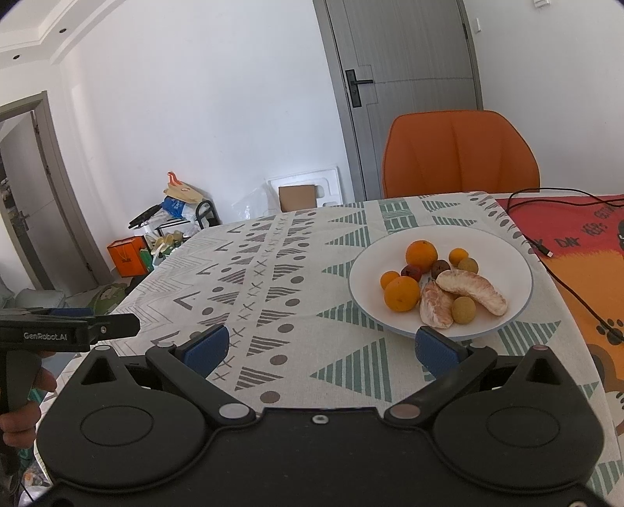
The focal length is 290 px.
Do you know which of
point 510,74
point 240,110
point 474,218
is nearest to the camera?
point 474,218

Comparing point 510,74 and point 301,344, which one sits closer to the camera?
point 301,344

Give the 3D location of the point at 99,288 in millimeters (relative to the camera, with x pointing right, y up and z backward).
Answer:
(-2243, -312, -2325)

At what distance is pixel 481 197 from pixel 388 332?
39.2 cm

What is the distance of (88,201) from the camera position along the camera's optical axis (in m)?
2.055

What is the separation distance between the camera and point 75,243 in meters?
2.132

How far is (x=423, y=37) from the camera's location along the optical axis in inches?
49.58

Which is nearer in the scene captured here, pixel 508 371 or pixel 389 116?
pixel 508 371

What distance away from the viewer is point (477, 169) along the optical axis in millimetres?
743

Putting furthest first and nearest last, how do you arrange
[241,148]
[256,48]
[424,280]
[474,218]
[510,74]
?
[241,148], [256,48], [510,74], [474,218], [424,280]

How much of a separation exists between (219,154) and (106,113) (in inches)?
46.29

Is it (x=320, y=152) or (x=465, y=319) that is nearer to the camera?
(x=465, y=319)

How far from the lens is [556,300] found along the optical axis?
24.1 cm

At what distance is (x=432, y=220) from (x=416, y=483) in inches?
19.24

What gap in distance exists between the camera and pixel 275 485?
3.7 cm

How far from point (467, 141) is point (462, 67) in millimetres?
1054

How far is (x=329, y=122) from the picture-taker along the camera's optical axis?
5.363ft

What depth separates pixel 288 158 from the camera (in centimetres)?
178.8

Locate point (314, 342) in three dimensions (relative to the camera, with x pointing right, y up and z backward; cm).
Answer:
(-0.6, -9.0, -30.3)

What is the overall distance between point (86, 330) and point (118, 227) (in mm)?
2750

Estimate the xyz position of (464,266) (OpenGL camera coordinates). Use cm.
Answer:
(17.1, -1.0, -31.7)

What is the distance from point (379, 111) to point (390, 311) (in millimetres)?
1577

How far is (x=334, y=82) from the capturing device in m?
1.496
